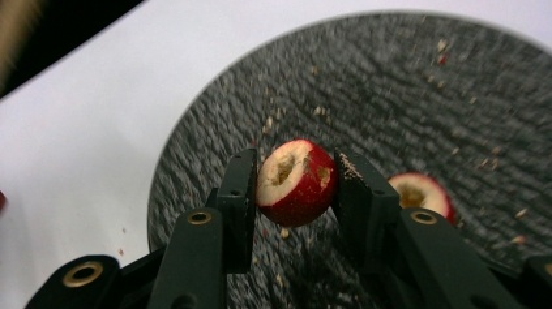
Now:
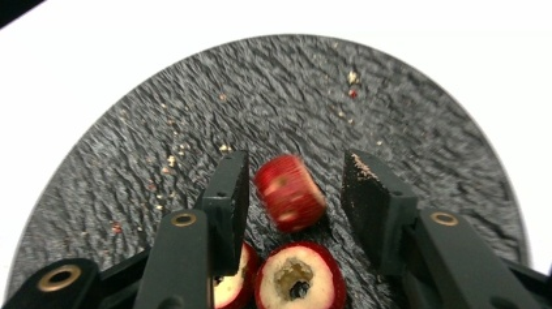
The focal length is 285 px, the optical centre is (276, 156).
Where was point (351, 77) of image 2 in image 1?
[440, 45]
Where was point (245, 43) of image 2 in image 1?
[333, 25]
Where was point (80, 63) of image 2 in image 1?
[174, 54]
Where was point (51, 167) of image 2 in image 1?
[157, 135]
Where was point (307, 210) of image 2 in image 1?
moved
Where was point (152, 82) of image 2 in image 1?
[248, 60]
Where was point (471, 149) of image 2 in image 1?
out of view
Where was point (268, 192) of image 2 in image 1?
moved
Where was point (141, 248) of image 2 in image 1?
hidden
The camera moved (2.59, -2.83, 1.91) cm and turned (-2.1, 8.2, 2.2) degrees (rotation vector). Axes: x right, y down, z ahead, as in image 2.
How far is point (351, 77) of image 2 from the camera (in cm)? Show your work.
Same point in image 1: (440, 45)
Lens distortion: small
Corrected for the turn = (440, 45) rotated by (2.1, -8.2, -2.2) degrees = (387, 36)
Shift in y = 36 - 77 = -41 px
Pixels from centre = 36 - 156 = -120 px
Depth = (focal length · move down - pixels from centre · move ahead) / shift = (285 · (-2.83) - (-120) · 1.91) / (-41) = (-806.55 - (-229.2)) / (-41) = -577.35 / (-41) = 14.1 cm
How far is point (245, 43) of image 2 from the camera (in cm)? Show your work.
Same point in image 1: (333, 25)
Lens distortion: small
Corrected for the turn = (333, 25) rotated by (2.1, -8.2, -2.2) degrees = (287, 13)
Shift in x = 287 - 245 = 42 px
Pixels from centre = 287 - 276 = 11 px
Depth = (focal length · move right - pixels from centre · move ahead) / shift = (285 · 2.59 - 11 · 1.91) / 42 = (738.15 - 21.01) / 42 = 717.14 / 42 = 17.1 cm
